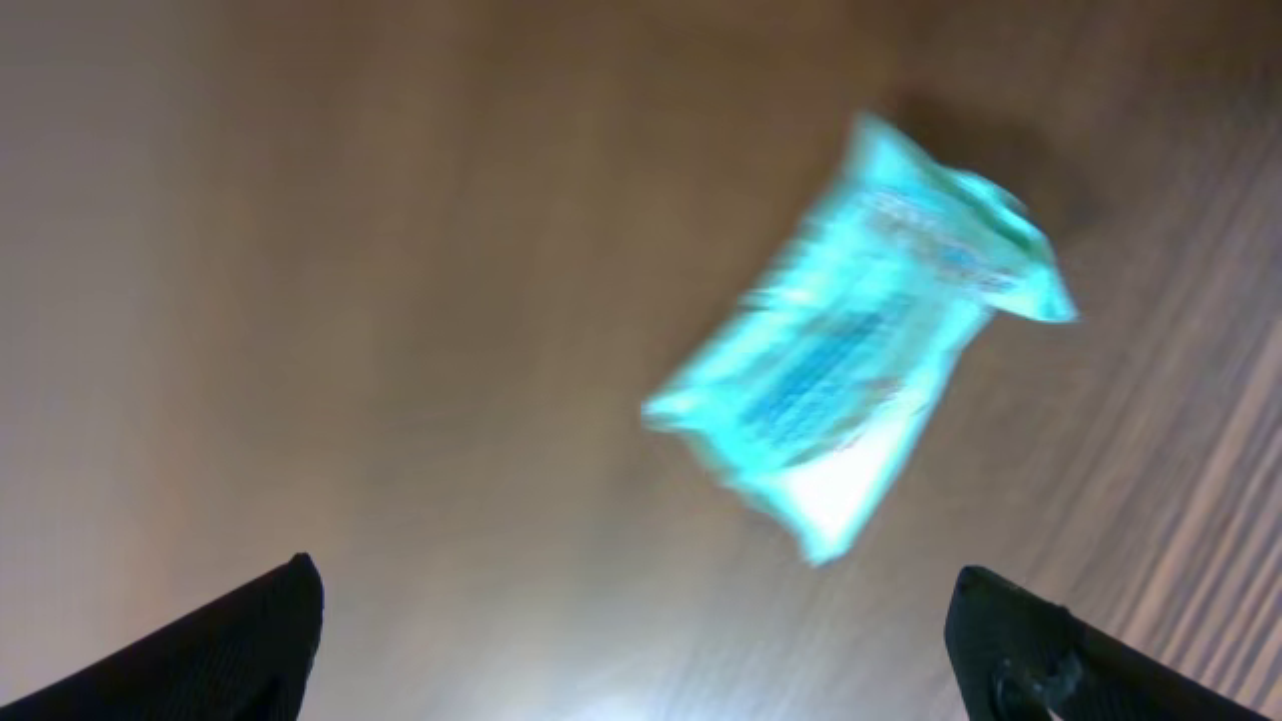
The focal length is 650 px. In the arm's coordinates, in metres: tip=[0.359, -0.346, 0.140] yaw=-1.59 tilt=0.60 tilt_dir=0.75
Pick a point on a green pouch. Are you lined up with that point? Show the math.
Green pouch: at (798, 401)
Spot straight below the gripper: (804, 465)
Error right in the picture ≈ -0.002 m
Error up in the picture ≈ 0.020 m
Picture right, in the arm's axes = (cos(yaw), sin(yaw)) = (cos(-1.59), sin(-1.59)) = (-0.019, -1.000)
Picture up, in the arm's axes = (-sin(yaw), cos(yaw)) = (1.000, -0.019)
Move = error right * picture right + error up * picture up = -0.002 * (-0.019, -1.000) + 0.020 * (1.000, -0.019) = (0.020, 0.002) m
Goal = tip + move = (0.359, -0.346) + (0.020, 0.002) = (0.379, -0.344) m
Length of the move = sqrt(0.020^2 + 0.002^2) = 0.02010 m
Lined up (within 0.02 m)? 0.02010 >= 0.02, so no
